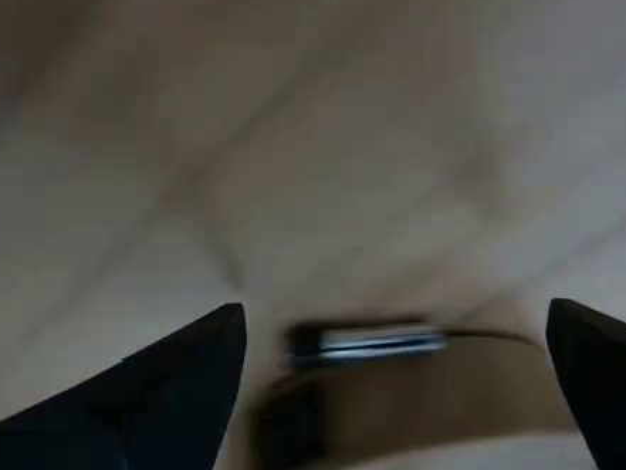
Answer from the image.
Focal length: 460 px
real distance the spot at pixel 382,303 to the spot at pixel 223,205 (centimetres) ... 6
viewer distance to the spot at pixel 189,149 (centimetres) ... 8
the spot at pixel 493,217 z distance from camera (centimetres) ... 11
